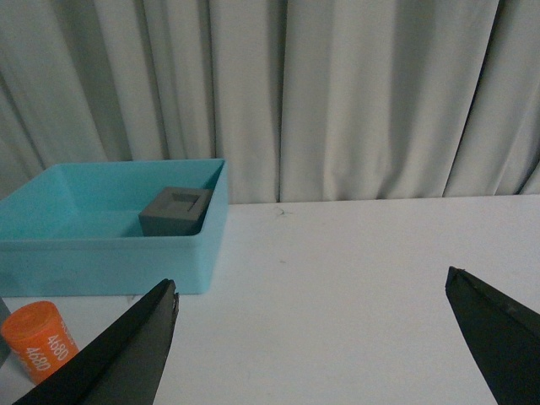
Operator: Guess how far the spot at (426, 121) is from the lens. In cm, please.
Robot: Roughly 57.1 cm from the viewpoint.
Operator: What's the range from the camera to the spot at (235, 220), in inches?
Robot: About 24.2 in.
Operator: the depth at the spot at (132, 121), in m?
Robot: Roughly 0.557 m.
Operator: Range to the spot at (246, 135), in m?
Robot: Looks like 0.590 m.
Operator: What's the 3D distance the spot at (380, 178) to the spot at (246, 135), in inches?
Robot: Looks like 10.8 in.
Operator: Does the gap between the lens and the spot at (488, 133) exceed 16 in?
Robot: yep
